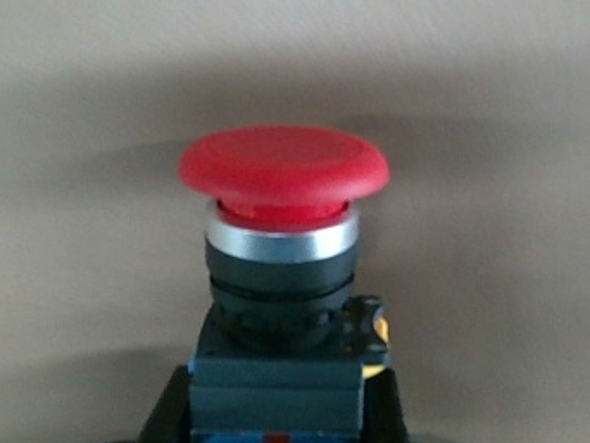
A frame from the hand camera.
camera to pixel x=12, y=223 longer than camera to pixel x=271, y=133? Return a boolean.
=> true
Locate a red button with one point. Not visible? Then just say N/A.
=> x=285, y=164
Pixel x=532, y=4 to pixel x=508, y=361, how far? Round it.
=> 9 cm
